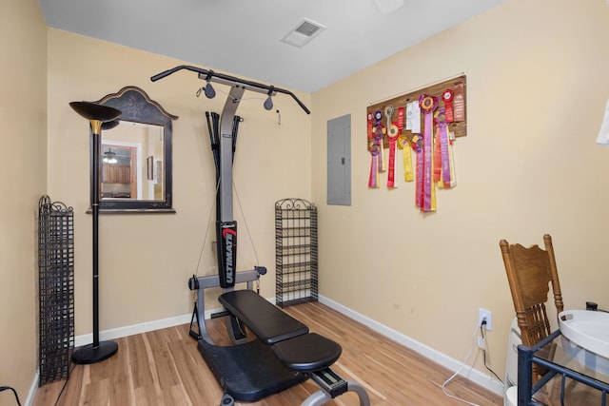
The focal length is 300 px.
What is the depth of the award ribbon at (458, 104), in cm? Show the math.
Opposite edges: (458, 83), (459, 121)
True size ~ 27.5 cm
Size in the image = sqrt((459 - 458)**2 + (121 - 83)**2) = 38 px
Distance = focal length * true size / size in the image = 300 * 27.5 / 38 = 217.1 cm
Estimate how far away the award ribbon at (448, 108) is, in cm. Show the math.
Opposite edges: (448, 88), (448, 123)
True size ~ 25.3 cm
Size in the image = 123 - 88 = 35 px
Distance = focal length * true size / size in the image = 300 * 25.3 / 35 = 216.9 cm
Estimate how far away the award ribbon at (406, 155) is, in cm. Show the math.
Opposite edges: (402, 134), (410, 181)
True size ~ 40.4 cm
Size in the image = sqrt((410 - 402)**2 + (181 - 134)**2) = 48 px
Distance = focal length * true size / size in the image = 300 * 40.4 / 48 = 252.5 cm
